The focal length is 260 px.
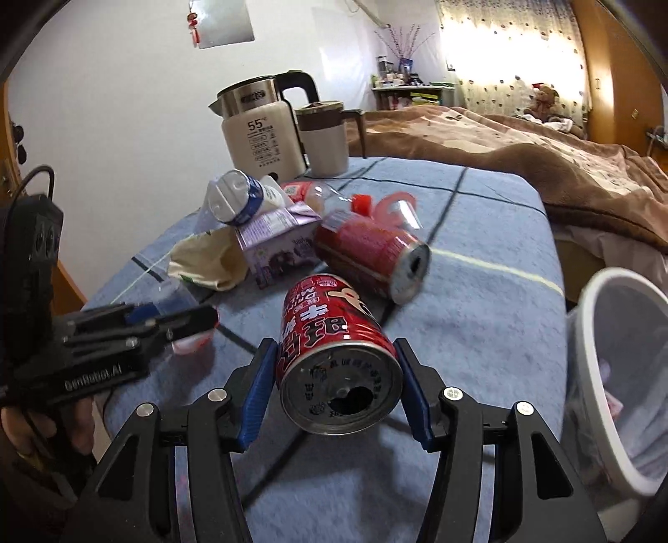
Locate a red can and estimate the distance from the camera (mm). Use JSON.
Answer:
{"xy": [334, 359], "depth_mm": 91}

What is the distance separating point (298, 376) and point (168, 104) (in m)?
1.410

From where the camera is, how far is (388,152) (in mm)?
587

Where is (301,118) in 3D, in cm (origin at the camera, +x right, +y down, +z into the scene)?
(-5.2, -27.4, 36.9)

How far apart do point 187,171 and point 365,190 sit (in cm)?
115.8

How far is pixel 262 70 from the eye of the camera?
1136 mm

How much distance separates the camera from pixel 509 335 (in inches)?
5.61

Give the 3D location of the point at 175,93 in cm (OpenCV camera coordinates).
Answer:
(-77.9, -92.9, 83.4)

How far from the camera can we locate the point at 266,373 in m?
0.095

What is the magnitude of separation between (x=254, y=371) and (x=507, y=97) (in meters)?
2.821

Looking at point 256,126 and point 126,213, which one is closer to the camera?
point 256,126

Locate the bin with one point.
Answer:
(601, 376)

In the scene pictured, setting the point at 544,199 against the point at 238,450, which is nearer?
the point at 238,450

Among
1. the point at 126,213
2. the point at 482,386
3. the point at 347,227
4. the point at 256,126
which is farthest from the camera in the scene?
the point at 126,213

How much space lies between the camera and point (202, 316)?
0.147m

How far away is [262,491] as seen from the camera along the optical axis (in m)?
0.100

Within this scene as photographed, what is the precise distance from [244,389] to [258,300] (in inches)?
5.67

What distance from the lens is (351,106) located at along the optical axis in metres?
1.860

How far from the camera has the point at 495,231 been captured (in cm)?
22.9
